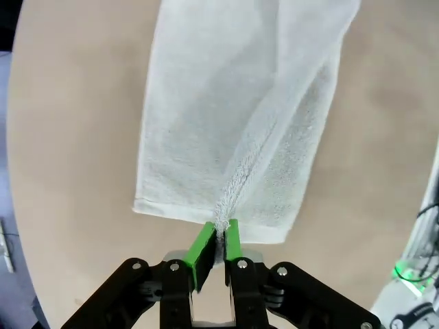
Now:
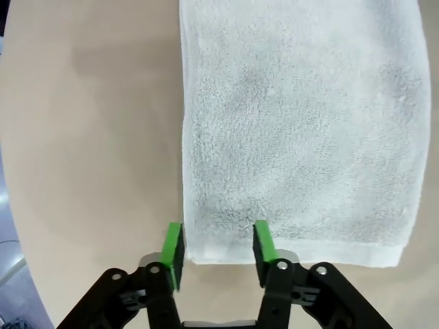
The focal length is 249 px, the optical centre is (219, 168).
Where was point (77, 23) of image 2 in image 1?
[70, 55]
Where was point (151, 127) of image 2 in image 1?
[116, 129]
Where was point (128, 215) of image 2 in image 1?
[99, 187]
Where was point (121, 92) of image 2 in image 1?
[99, 105]
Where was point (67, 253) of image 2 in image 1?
[53, 219]
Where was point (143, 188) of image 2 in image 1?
[109, 168]
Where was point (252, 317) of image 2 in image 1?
hidden
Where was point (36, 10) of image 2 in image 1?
[40, 39]
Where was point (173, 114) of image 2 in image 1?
[130, 121]
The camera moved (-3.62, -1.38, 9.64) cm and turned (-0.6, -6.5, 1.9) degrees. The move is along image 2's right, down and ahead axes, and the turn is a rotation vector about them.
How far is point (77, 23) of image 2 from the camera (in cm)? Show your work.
Match in image 1: (70, 55)
Lens distortion: too large to triangulate
Estimated depth ≈ 14.6 cm
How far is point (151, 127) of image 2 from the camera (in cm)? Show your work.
Match in image 1: (116, 129)
Lens distortion: too large to triangulate
Estimated depth ≈ 16.5 cm
